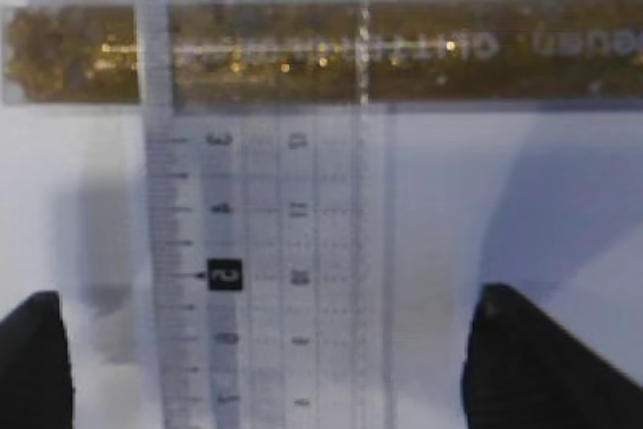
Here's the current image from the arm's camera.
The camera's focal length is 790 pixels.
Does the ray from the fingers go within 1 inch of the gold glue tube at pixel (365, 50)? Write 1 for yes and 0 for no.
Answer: 0
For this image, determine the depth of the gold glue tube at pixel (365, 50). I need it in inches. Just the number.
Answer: 4
